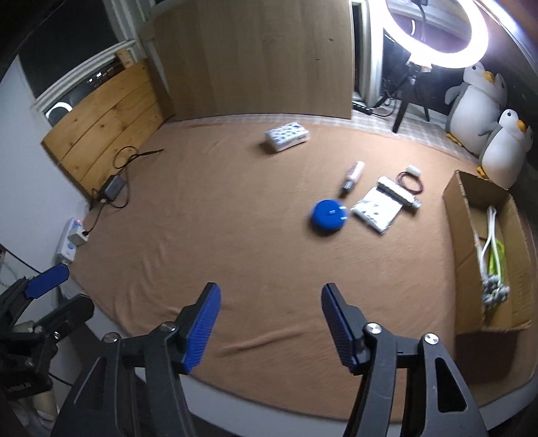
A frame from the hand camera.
> Please state how far the blue round disc at x=329, y=214 has to travel left/right, up/down and forward/back, in directions relative to the camera, to get to the spotted tissue pack at x=292, y=134.
(1) right: 40 mm, up: 170 mm, forward: 92 mm
(2) left: 40 mm, down: 170 mm, forward: 92 mm
(3) left: 40 mm, up: 170 mm, forward: 92 mm
(4) right: 40 mm, down: 170 mm, forward: 92 mm
3
> Given a 68 mm finger opening, is the blue round disc narrow enough?
(1) No
(2) Yes
2
